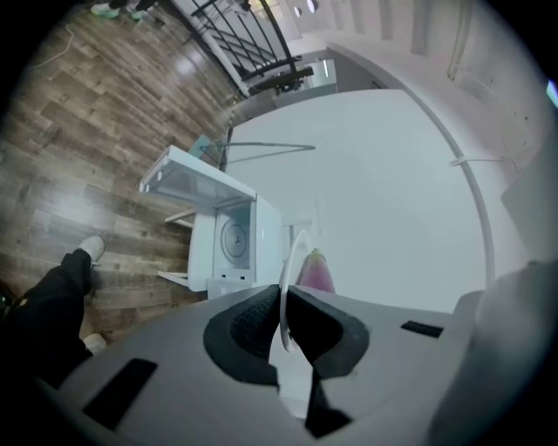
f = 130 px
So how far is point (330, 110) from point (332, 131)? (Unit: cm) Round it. 32 cm
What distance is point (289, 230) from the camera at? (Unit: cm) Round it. 78 cm
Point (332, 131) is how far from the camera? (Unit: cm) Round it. 88 cm
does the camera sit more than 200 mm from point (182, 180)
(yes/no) yes
